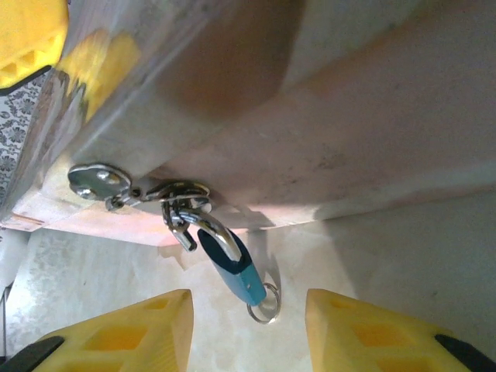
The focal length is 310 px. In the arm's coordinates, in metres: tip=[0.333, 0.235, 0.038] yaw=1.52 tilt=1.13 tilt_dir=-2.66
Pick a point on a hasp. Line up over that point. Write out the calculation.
Hasp: at (158, 194)
Going straight down, the gripper lands at: (303, 308)
Offset right in the image ≈ 0.002 m
Offset up in the image ≈ 0.026 m
Image right, in the arm's axes = (cos(yaw), sin(yaw)) = (cos(1.52), sin(1.52)) = (0.051, 0.999)
Image up, in the arm's axes = (-sin(yaw), cos(yaw)) = (-0.999, 0.051)
Move = offset right × image right + offset up × image up = 0.002 × (0.051, 0.999) + 0.026 × (-0.999, 0.051) = (-0.026, 0.003) m
Target = tip + move = (0.333, 0.235) + (-0.026, 0.003) = (0.307, 0.238) m
Distance to move = √((-0.026)² + 0.003²) = 0.026 m
Lined up already (within 0.02 m)? 0.026 ≥ 0.02, so no
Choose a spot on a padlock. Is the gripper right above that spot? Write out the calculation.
Padlock: at (232, 263)
Going straight down, the gripper lands at: (303, 308)
Offset right in the image ≈ -0.003 m
Offset up in the image ≈ 0.013 m
Image right, in the arm's axes = (cos(yaw), sin(yaw)) = (cos(1.52), sin(1.52)) = (0.051, 0.999)
Image up, in the arm's axes = (-sin(yaw), cos(yaw)) = (-0.999, 0.051)
Move = offset right × image right + offset up × image up = -0.003 × (0.051, 0.999) + 0.013 × (-0.999, 0.051) = (-0.013, -0.002) m
Target = tip + move = (0.333, 0.235) + (-0.013, -0.002) = (0.320, 0.233) m
Distance to move = √((-0.013)² + (-0.002)²) = 0.013 m
Lined up (within 0.02 m)? 0.013 < 0.02, so yes
